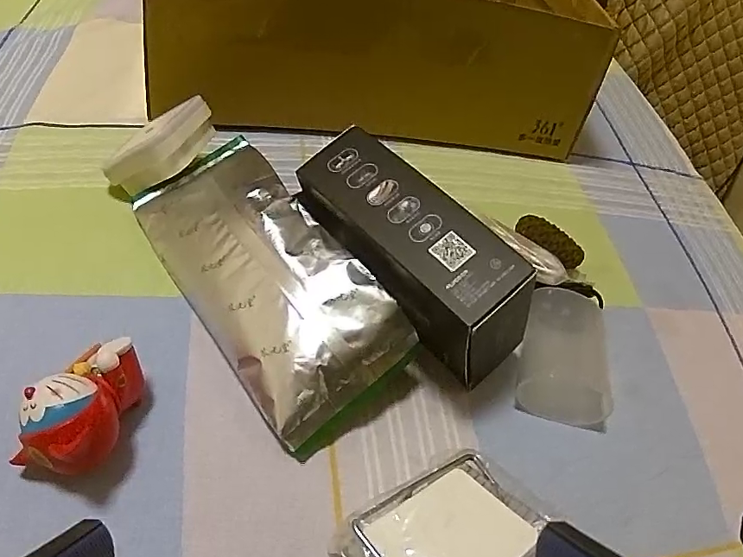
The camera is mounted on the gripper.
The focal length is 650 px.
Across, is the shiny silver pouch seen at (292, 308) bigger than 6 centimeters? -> Yes.
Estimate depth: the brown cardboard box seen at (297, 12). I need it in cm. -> 37
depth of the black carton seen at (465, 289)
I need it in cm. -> 27
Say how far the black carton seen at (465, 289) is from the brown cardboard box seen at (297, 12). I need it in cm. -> 23
